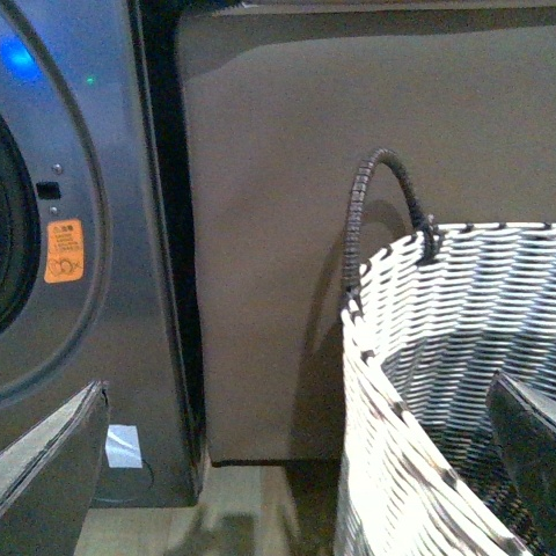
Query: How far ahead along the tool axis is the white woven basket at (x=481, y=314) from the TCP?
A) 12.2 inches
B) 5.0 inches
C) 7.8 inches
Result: A
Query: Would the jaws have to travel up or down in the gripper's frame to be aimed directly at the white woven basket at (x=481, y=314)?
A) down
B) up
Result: A
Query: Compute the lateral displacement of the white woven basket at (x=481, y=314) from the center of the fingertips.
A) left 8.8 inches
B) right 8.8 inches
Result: B
